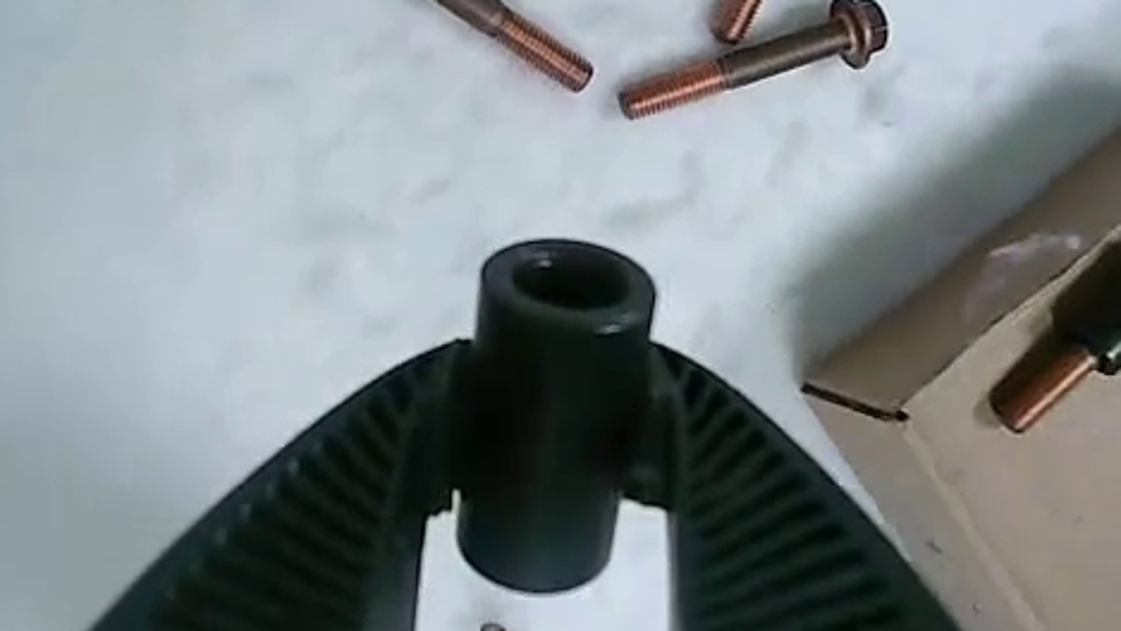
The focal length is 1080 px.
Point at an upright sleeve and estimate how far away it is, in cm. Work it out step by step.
Pixel: (555, 445)
Edge pixels: (544, 593), (586, 244)
Apparent size = √((586 - 544)² + (593 - 244)²) = 352 px
Actual size ≈ 4.1 cm
Depth = focal length · actual size / apparent size = 1080 · 4.1 / 352 = 12.6 cm
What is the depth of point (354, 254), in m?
0.270
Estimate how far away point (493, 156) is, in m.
0.278
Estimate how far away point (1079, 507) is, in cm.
31.3
